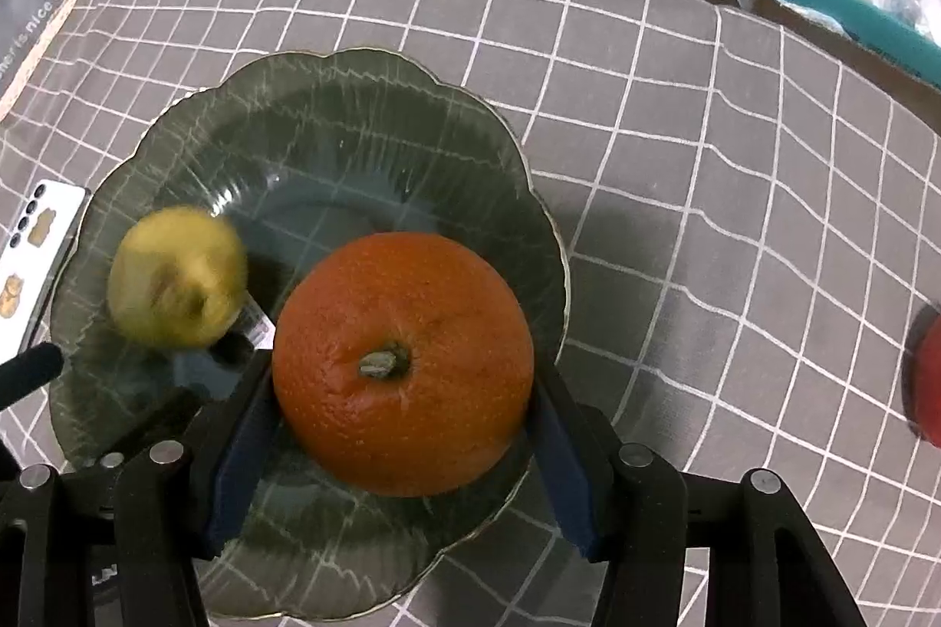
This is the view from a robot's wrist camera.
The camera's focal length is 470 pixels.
<question>gripper aperture needed for the big orange located at (405, 362)? A rough figure will do.</question>
<answer>Looks like 5 cm.</answer>
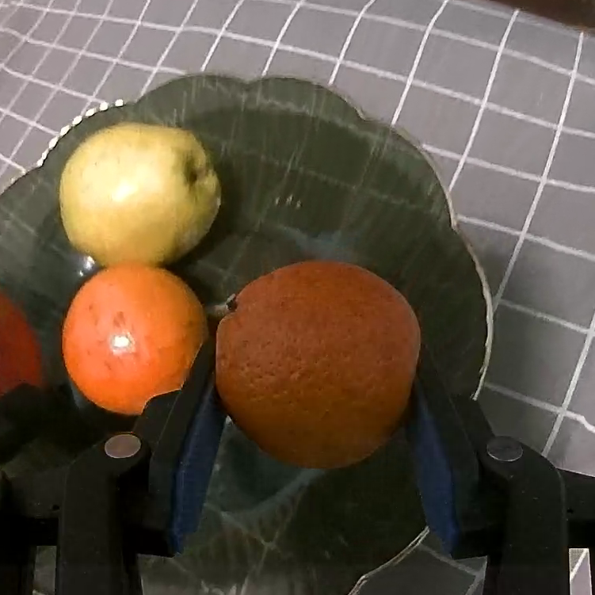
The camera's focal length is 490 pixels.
<question>gripper aperture needed for the larger orange located at (318, 345)? A rough figure will do.</question>
<answer>Looks like 4 cm.</answer>
